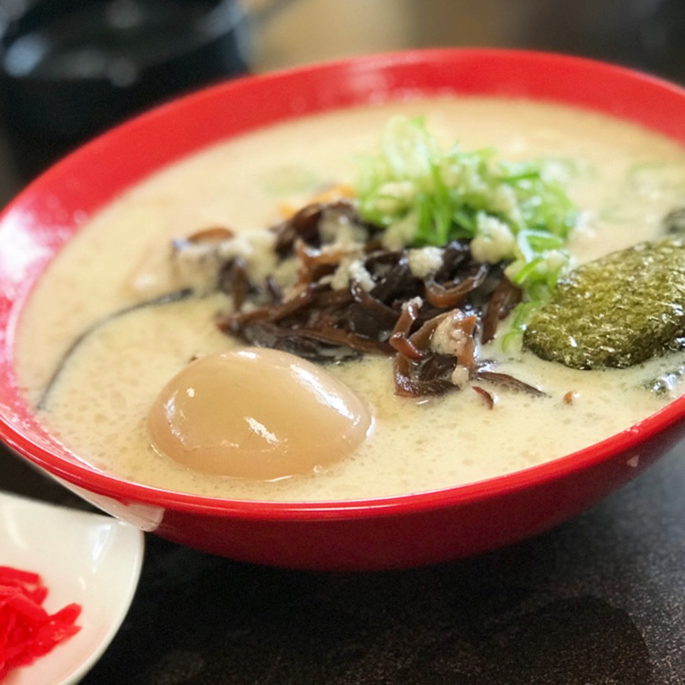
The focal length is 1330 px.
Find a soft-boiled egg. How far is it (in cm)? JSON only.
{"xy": [257, 415], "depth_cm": 31.5}
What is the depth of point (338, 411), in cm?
31.9
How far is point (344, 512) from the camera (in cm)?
27.7
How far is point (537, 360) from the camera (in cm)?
33.4
